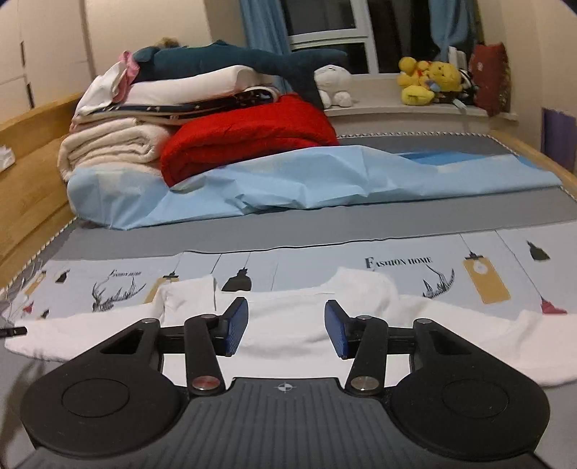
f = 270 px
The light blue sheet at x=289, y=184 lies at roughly 69.5 centimeters from the camera.
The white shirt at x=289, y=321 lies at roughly 39.6 centimeters from the camera.
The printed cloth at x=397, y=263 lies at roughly 45.0 centimeters from the camera.
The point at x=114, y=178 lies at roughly 76.4 centimeters from the camera.
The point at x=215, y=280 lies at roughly 50.4 centimeters from the camera.
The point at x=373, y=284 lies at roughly 40.1 centimeters from the camera.
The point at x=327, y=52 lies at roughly 66.9 centimeters from the camera.
